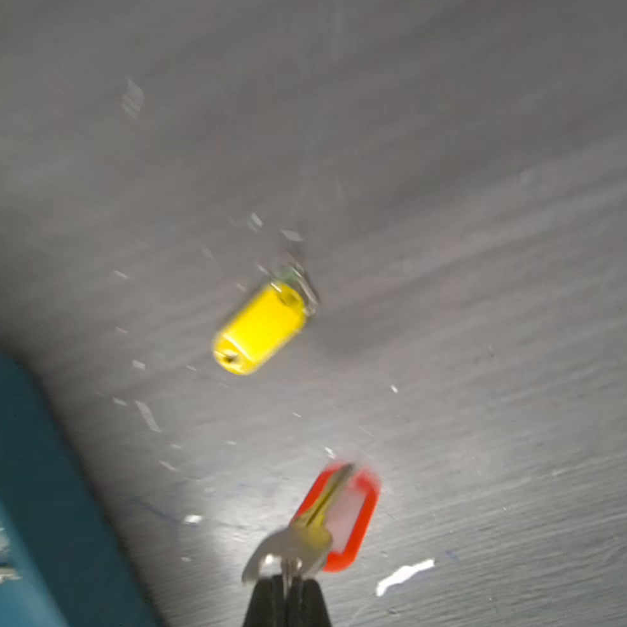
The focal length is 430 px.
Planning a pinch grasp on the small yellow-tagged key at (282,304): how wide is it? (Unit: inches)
Approx. 1.0 inches.
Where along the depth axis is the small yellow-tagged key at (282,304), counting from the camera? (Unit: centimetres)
Approx. 19.0 centimetres.
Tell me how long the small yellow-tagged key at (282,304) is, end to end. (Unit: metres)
Approx. 0.055 metres.
